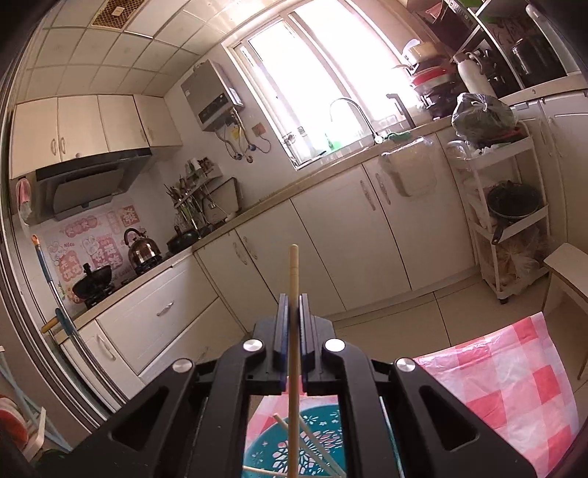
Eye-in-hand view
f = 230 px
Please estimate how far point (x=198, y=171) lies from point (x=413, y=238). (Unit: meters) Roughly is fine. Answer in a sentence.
The real-world distance between point (x=198, y=171) and point (x=413, y=238) is approximately 1.58 m.
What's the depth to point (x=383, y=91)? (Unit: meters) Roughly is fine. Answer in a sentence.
Point (x=383, y=91) appears at a camera distance of 1.19 m.
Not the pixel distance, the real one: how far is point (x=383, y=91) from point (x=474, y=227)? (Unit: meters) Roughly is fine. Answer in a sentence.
Point (x=474, y=227) lies at a distance from point (x=383, y=91) of about 1.10 m.
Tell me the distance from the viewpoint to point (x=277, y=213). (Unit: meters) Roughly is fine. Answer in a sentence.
The distance from the camera to point (x=277, y=213) is 1.10 m.
